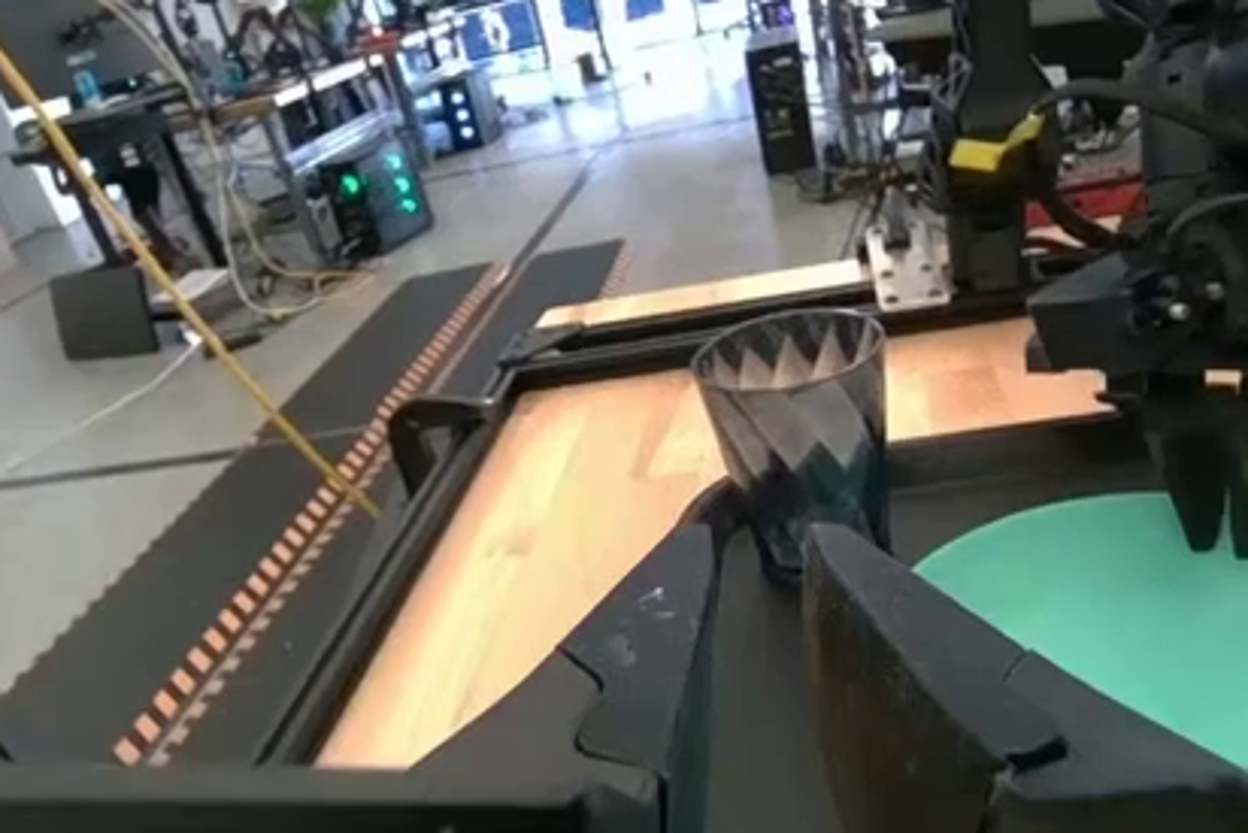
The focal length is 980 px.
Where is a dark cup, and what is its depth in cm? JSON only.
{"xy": [801, 407], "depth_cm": 44.2}
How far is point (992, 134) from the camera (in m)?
0.64
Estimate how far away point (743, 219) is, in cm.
403.0
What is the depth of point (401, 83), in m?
5.54
